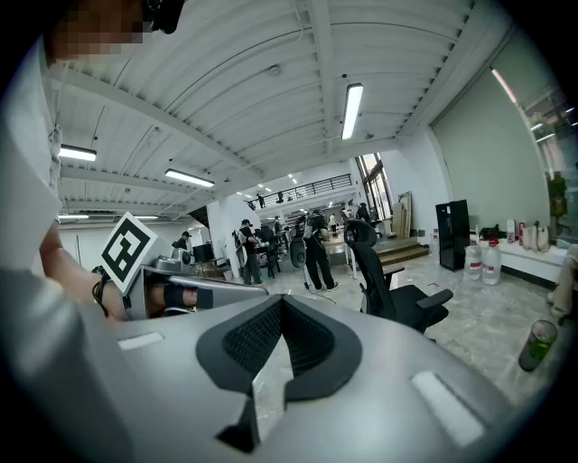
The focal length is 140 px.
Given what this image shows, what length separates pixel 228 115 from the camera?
1.48 meters

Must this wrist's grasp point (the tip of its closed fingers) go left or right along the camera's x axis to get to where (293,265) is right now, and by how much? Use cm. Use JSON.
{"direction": "right", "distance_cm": 12.3}

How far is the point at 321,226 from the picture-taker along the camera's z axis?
2.14 m

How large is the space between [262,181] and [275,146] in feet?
4.03

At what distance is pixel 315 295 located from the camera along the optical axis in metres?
2.11

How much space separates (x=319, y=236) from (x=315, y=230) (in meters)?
0.12

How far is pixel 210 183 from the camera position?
277.8 cm

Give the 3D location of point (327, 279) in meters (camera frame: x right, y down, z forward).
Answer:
(0.676, 0.863, 2.120)

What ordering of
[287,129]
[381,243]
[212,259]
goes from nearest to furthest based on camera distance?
[287,129]
[381,243]
[212,259]

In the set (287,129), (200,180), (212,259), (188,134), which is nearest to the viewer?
(188,134)

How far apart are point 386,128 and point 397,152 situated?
94.3cm

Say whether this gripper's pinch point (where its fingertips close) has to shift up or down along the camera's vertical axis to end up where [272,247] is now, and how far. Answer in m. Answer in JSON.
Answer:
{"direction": "down", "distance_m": 0.497}

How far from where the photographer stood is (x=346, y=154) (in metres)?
3.05

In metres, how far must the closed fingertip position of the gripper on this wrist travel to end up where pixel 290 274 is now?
3.55

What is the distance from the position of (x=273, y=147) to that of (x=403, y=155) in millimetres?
3279

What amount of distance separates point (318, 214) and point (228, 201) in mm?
3252

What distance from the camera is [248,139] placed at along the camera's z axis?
2154 mm

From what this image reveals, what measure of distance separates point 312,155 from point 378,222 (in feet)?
10.06

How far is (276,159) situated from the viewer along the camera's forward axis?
3.14 metres

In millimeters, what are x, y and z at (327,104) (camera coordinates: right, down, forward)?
(589, -1776, 1522)

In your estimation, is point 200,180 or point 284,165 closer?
point 200,180

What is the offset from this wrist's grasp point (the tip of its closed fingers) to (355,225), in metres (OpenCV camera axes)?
(0.420, -0.066, 0.659)

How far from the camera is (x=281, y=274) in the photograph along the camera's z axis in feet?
11.80

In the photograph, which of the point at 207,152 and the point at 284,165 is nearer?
the point at 207,152

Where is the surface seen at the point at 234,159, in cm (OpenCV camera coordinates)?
(-102.9, -134.5, 243.5)

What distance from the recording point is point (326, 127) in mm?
2100
